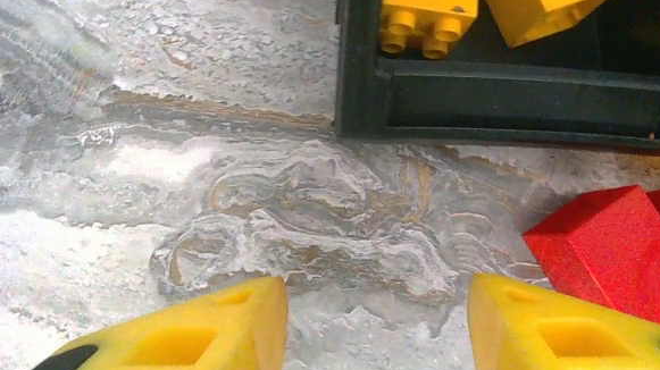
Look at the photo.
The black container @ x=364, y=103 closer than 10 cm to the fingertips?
Yes
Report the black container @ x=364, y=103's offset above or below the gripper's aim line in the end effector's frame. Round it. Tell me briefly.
Shift 1 in up.
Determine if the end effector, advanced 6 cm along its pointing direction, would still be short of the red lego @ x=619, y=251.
No
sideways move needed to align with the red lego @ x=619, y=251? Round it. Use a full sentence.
In the left-right direction, the red lego @ x=619, y=251 is displaced from the claw by 3 in right.
